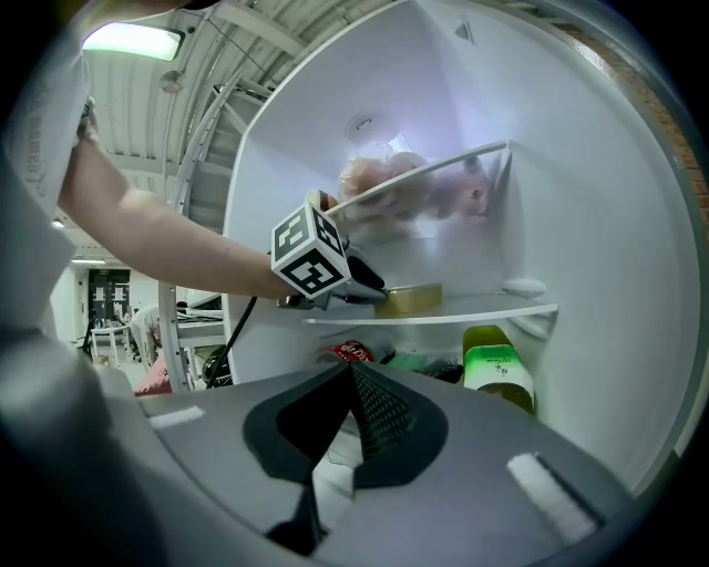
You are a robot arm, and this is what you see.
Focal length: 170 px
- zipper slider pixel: not in frame
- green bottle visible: yes
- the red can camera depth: 13.2 inches
